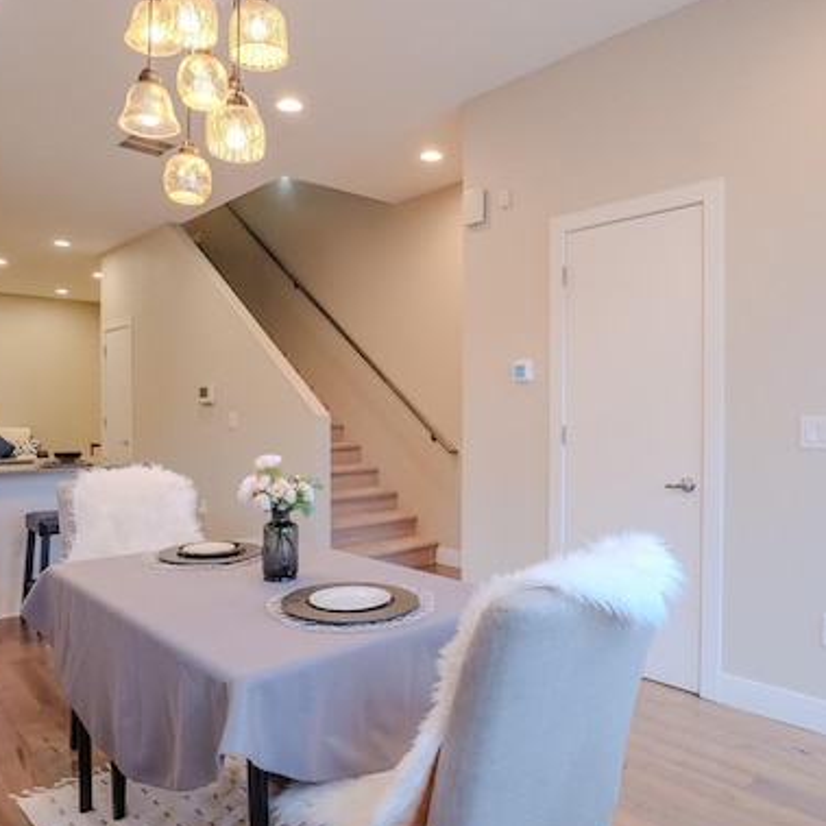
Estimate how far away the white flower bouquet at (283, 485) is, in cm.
195.5
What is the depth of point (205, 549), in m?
2.273
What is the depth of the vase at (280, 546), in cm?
195.0
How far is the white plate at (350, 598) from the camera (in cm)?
174.8
